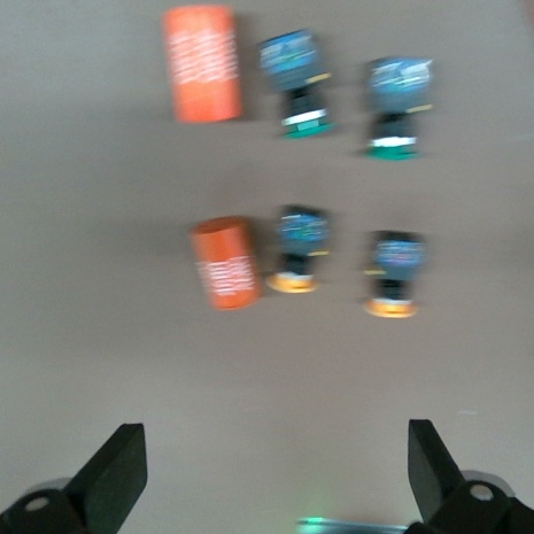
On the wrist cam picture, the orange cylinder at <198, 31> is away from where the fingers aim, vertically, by twenty-two centimetres up.
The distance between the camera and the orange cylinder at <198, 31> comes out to thirty-three centimetres.
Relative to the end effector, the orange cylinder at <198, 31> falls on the left.
